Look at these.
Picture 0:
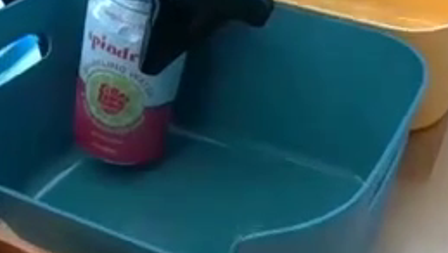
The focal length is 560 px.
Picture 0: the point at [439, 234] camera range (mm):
369
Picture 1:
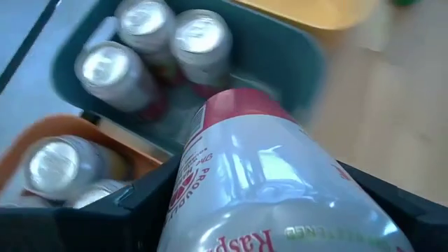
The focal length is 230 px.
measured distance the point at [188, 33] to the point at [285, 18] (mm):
109
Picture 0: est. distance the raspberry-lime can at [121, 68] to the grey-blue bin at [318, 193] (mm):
159
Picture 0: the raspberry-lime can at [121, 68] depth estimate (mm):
390
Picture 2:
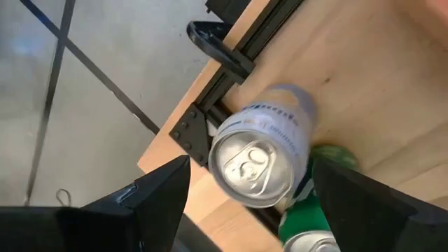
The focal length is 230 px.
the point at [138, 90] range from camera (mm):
1421
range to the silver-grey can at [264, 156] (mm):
134
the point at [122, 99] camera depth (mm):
1509
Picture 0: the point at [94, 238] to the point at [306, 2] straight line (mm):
368
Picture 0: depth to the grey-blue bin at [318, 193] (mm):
413
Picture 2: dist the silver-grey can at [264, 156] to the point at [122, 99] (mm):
1564
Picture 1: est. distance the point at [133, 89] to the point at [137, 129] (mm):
97
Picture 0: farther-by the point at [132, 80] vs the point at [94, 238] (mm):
96
